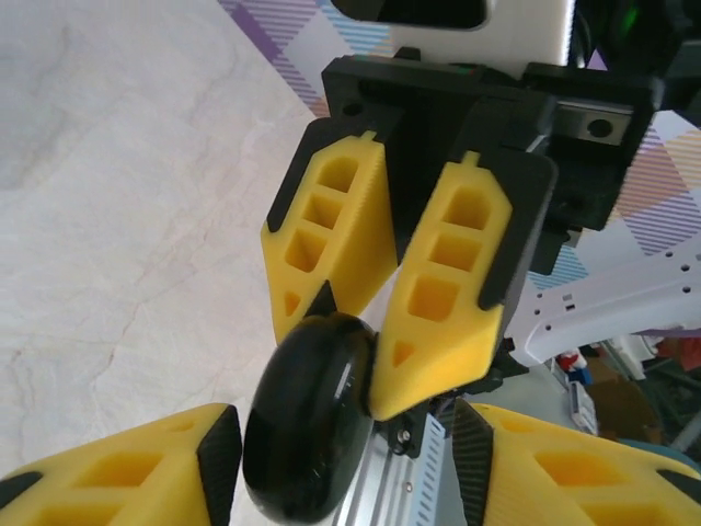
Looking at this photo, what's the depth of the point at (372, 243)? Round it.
0.13 meters
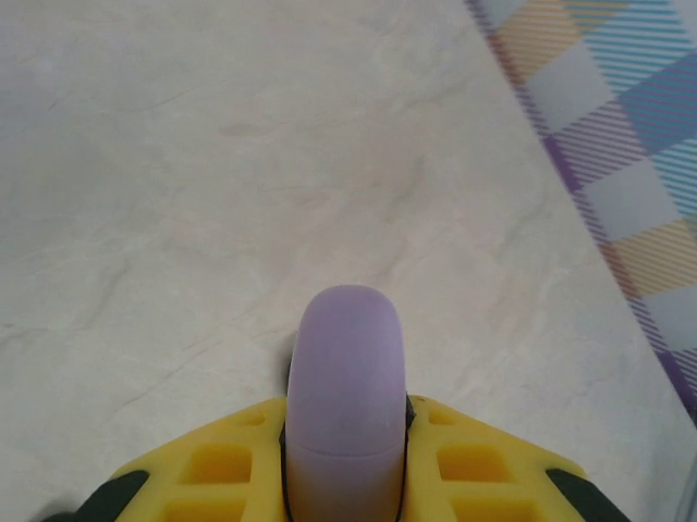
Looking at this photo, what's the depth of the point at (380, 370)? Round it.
0.07 meters
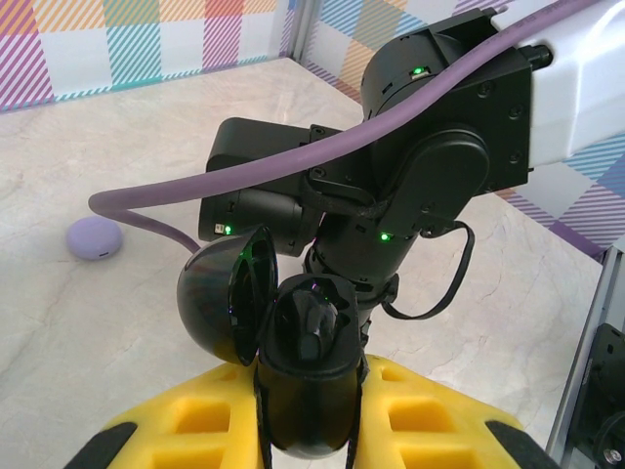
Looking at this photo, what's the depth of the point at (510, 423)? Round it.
0.06 meters
